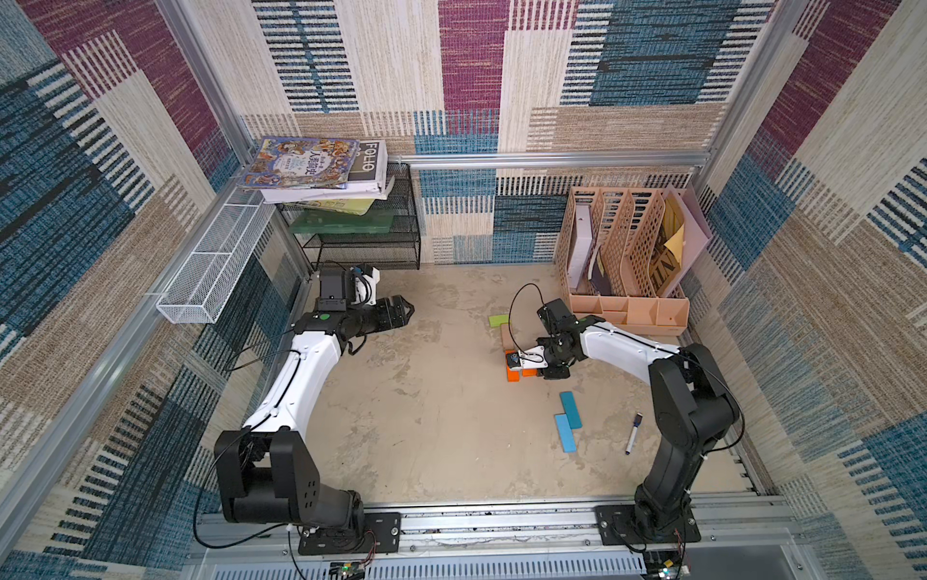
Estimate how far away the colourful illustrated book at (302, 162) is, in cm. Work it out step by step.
Edges: (249, 161), (354, 163)
True span ≈ 23.7 cm
Apparent span = √((354 − 249)² + (163 − 161)²) = 105 px
Focal length ≈ 370 px
Depth = focal length × true span ÷ apparent span = 370 × 23.7 ÷ 105 = 83.5 cm
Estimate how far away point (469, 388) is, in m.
0.957
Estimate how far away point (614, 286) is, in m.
1.127
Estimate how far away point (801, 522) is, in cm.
75.1
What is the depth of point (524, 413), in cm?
91.3
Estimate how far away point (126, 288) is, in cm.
61.2
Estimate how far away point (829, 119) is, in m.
0.663
